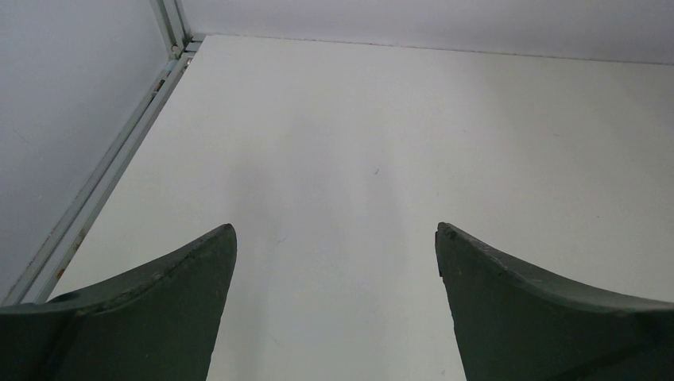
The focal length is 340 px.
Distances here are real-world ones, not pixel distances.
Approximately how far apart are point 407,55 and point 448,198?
0.26m

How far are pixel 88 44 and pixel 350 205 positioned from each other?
0.31 meters

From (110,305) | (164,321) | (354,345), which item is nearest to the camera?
(110,305)

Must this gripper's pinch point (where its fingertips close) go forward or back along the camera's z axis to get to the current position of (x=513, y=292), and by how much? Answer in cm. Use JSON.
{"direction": "back", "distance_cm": 6.4}

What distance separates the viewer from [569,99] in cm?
43.5

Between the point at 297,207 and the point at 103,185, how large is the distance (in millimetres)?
204

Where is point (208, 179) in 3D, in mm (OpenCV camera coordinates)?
(-124, -12, 325)

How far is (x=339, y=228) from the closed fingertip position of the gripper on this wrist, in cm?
14.8

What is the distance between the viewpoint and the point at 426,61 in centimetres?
47.6

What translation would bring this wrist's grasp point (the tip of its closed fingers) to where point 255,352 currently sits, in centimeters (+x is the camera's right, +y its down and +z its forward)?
(-5.5, 9.1, 8.1)

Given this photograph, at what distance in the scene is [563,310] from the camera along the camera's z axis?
67 millimetres

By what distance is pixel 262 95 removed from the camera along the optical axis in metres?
0.41

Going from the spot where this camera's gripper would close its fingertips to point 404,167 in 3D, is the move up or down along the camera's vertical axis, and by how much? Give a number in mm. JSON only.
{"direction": "up", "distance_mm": 43}

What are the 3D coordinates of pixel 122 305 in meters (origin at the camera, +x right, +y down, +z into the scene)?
(-0.044, 0.023, 0.069)

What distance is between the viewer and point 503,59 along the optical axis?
492mm

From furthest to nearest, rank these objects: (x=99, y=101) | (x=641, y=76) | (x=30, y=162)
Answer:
1. (x=641, y=76)
2. (x=99, y=101)
3. (x=30, y=162)

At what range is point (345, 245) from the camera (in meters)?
0.29

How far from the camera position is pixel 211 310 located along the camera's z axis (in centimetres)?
11.9

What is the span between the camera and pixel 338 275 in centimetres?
26.8

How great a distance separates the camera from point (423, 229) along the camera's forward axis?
0.30 m

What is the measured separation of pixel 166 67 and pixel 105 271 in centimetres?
32.3

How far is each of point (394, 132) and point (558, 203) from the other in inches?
6.91

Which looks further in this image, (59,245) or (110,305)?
(59,245)

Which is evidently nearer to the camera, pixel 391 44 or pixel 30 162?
pixel 30 162

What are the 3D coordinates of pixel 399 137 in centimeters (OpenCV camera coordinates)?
(6.7, -5.9, 37.4)

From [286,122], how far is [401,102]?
142 mm

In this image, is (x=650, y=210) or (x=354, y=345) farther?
(x=650, y=210)
